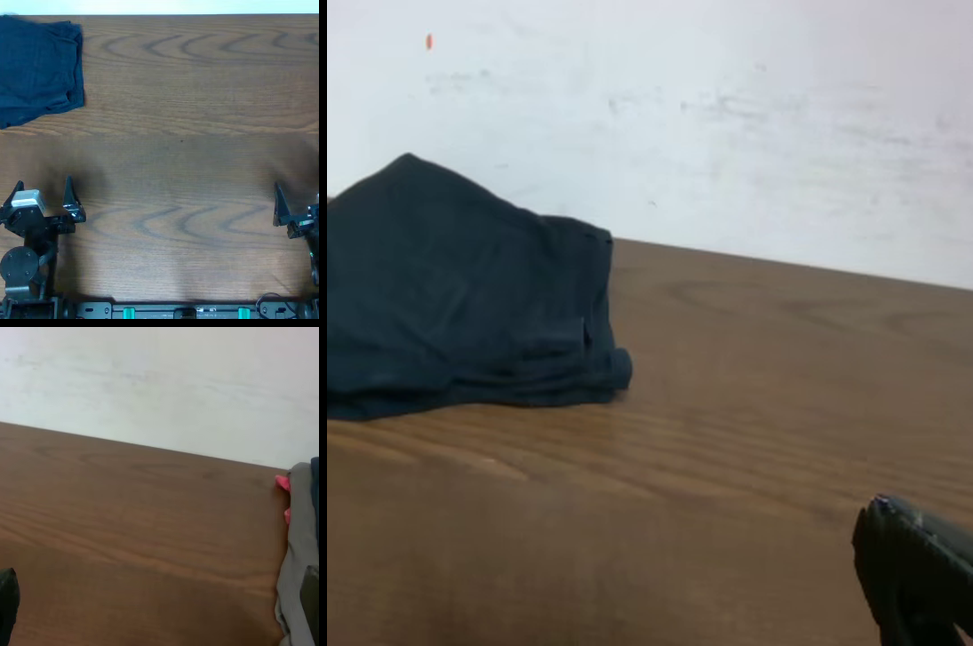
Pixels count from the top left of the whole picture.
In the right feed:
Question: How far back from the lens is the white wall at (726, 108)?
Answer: About 552 millimetres

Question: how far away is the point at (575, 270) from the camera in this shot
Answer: About 457 millimetres

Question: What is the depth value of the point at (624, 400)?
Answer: About 388 millimetres

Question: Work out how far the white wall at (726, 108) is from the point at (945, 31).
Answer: About 190 millimetres

